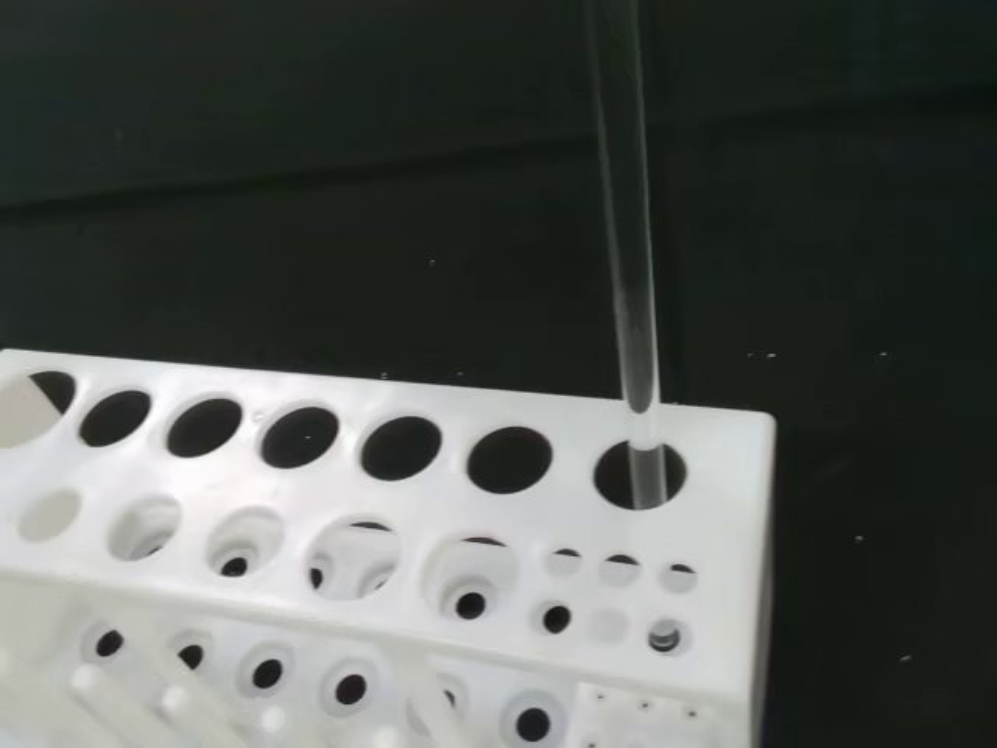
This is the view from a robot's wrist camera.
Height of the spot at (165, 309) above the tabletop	0.0cm
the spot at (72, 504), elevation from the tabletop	8.2cm
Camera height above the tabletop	26.9cm
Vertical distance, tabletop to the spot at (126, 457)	8.8cm
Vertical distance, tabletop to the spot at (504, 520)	8.9cm
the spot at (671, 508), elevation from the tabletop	8.9cm
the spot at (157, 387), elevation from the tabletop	8.7cm
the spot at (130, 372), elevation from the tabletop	8.7cm
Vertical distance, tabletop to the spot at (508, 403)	8.8cm
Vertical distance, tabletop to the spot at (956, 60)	0.0cm
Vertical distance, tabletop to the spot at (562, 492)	8.9cm
